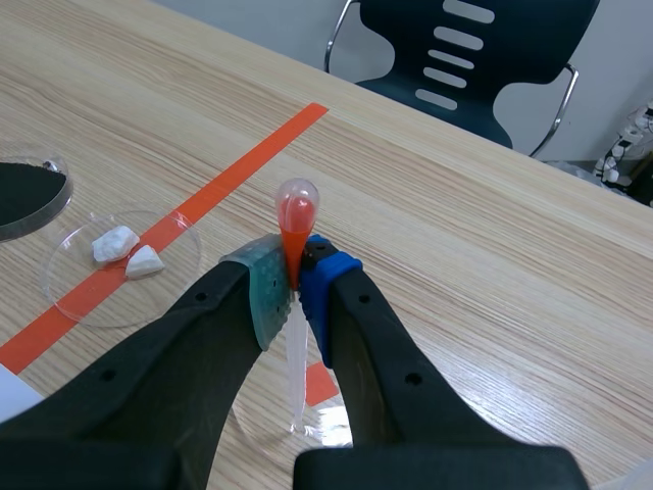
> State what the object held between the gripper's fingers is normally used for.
It is normally used to draw up and release small amounts of liquid.
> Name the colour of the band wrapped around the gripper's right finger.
Blue.
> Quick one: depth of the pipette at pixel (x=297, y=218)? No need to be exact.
11 cm, roughly.
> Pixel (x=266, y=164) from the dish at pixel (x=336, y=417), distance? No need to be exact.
Somewhere around 20 cm.
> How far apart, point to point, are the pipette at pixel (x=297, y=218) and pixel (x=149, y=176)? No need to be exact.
About 24 cm.
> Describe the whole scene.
A black gripper holds a plastic dropper upright over a light wood-grain table. Clear round dishes sit on the table, one with two white chunks in it and another holding something black, and a strip of tape runs across the surface. A dark chair with metal armrests stands beyond the table's far edge.
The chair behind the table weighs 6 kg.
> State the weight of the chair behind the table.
The chair behind the table weighs 6 kg.
